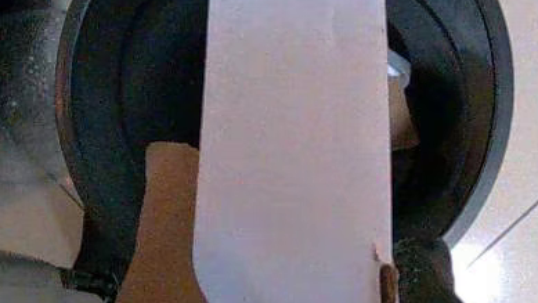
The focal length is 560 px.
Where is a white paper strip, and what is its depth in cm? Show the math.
Pixel: (293, 193)
Opposite edges: (203, 118), (387, 118)
Span in pixels = 387 - 203 = 184 px
Physical span ≈ 2.2 cm
Depth = focal length · physical span / span in pixels = 560 · 2.2 / 184 = 6.7 cm
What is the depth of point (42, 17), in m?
0.527
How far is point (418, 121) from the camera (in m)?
0.504
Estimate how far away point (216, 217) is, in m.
0.064
